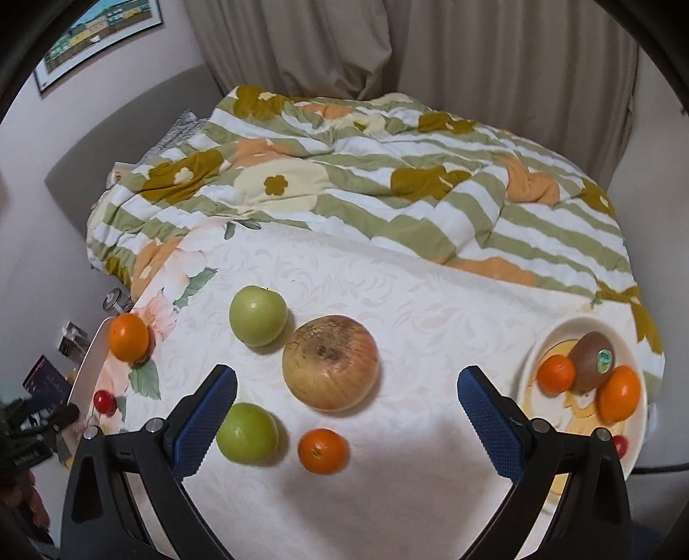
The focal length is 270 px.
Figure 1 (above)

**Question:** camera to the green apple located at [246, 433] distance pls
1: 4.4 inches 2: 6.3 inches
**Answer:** 2: 6.3 inches

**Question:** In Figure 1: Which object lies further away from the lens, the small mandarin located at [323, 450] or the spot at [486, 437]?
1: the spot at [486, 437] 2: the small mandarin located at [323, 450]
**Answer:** 2: the small mandarin located at [323, 450]

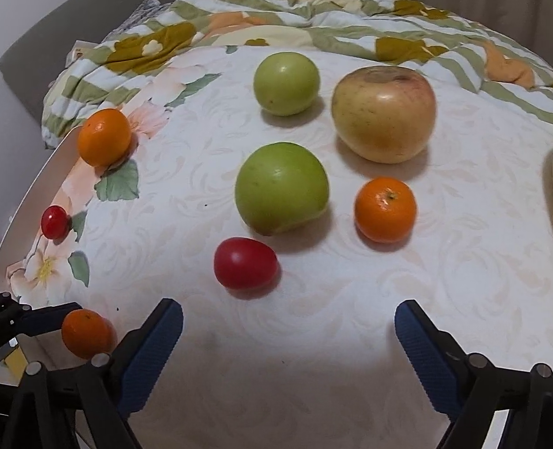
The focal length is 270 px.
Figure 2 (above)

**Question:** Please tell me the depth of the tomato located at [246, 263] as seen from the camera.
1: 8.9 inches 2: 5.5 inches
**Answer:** 2: 5.5 inches

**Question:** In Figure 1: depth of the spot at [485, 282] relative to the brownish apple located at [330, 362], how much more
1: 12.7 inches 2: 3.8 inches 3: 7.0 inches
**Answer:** 2: 3.8 inches

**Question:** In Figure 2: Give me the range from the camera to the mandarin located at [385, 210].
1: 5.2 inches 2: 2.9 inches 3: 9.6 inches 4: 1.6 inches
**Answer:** 1: 5.2 inches

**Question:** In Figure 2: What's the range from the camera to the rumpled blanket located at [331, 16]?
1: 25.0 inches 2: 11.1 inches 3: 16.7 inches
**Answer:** 1: 25.0 inches

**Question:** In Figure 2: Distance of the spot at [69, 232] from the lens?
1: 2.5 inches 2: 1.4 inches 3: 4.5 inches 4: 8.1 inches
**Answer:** 4: 8.1 inches

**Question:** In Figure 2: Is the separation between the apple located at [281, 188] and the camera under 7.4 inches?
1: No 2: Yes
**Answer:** 2: Yes

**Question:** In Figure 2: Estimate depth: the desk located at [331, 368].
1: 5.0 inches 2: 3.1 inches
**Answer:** 1: 5.0 inches

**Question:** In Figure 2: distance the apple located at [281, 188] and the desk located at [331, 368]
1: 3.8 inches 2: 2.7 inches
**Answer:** 1: 3.8 inches

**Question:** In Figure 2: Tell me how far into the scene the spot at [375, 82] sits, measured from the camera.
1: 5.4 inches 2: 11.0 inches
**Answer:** 1: 5.4 inches

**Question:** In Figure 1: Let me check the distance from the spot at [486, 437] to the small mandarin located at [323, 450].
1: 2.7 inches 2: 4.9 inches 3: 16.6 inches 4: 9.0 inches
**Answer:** 2: 4.9 inches

